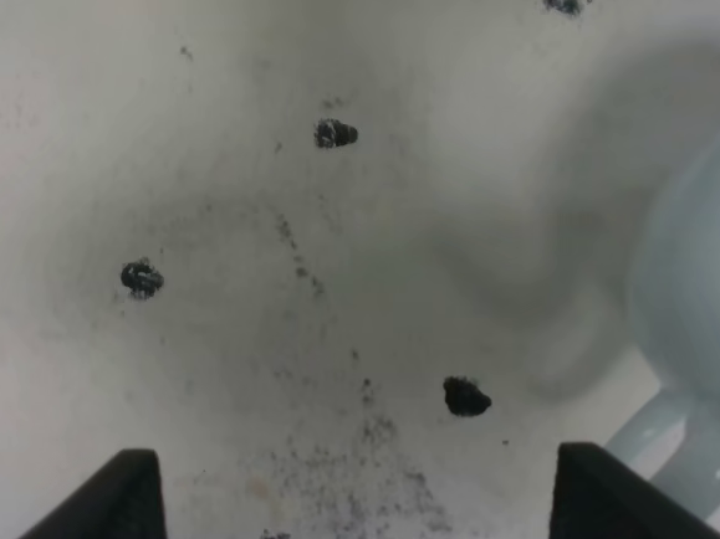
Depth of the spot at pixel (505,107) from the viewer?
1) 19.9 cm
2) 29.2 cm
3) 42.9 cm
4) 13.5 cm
1)
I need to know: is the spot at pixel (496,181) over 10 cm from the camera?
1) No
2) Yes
2)
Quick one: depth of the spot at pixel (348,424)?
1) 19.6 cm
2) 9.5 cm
1)
